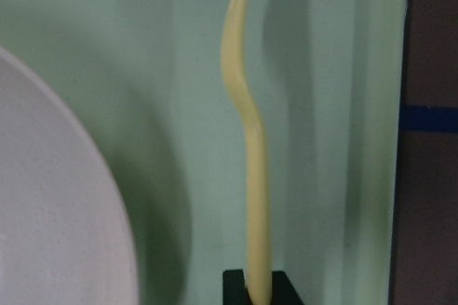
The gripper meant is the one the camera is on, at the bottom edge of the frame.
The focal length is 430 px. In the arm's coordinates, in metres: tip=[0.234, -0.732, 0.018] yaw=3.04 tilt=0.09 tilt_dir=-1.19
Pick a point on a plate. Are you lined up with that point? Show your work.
Plate: at (32, 261)
Where the gripper would land: (256, 283)
Gap right in the picture ≈ -0.092 m
Gap up in the picture ≈ 0.010 m
Picture right, in the arm's axes = (cos(yaw), sin(yaw)) = (cos(3.04), sin(3.04)) = (-0.995, 0.101)
Picture up, in the arm's axes = (-sin(yaw), cos(yaw)) = (-0.101, -0.995)
Move = gap right × picture right + gap up × picture up = -0.092 × (-0.995, 0.101) + 0.010 × (-0.101, -0.995) = (0.091, -0.019) m
Goal = tip + move = (0.234, -0.732) + (0.091, -0.019) = (0.325, -0.751) m
Distance to move = √(0.091² + (-0.019)²) = 0.093 m
Lined up (within 0.02 m)? 0.093 ≥ 0.02, so no
